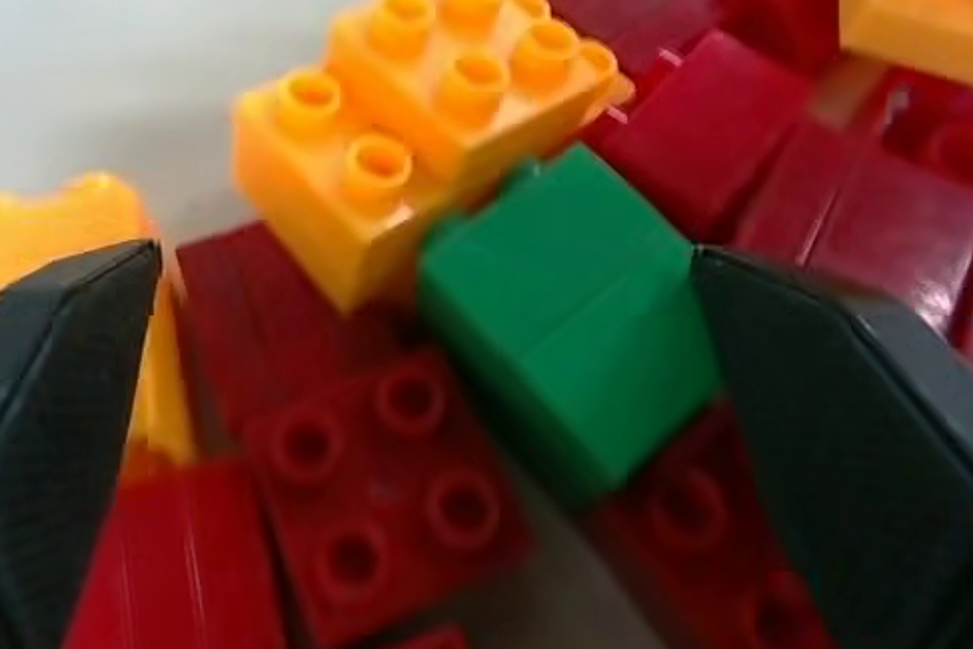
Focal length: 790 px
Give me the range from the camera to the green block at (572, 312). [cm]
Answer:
About 10.1 centimetres
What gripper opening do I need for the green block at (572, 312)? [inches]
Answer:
About 1.4 inches
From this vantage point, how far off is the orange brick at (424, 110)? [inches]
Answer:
About 4.4 inches
